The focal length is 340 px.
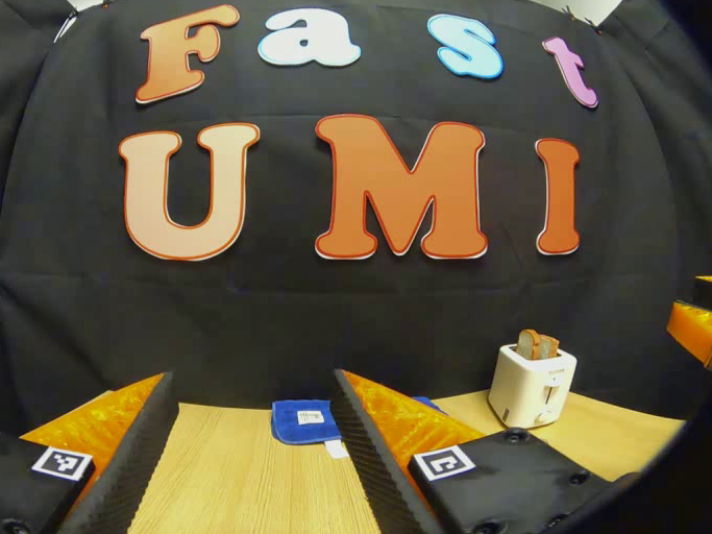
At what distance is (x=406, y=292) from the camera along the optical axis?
2.229 feet

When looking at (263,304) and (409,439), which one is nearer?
(409,439)

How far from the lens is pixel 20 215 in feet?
1.45

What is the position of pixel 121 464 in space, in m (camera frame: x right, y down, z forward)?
(-0.058, 0.067, 0.061)

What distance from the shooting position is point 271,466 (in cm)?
45.9

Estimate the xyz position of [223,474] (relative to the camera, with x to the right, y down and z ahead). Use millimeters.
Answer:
(-173, 385, 410)

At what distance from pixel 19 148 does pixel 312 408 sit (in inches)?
37.99

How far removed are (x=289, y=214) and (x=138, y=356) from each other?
0.49 metres

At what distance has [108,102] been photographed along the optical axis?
54.2 cm

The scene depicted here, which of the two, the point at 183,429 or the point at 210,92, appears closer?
the point at 183,429

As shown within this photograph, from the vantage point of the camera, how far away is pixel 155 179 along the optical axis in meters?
0.58

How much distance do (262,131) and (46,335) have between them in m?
0.72

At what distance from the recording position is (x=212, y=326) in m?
0.63

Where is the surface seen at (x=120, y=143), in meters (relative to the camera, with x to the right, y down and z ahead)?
(-0.513, -0.319, 0.563)

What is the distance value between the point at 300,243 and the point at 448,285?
0.32 m

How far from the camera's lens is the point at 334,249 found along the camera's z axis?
2.141 feet

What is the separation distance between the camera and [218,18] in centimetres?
56.8

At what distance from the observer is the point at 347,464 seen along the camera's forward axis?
1.597ft

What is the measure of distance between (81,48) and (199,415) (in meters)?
1.12

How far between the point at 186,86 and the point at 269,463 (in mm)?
892
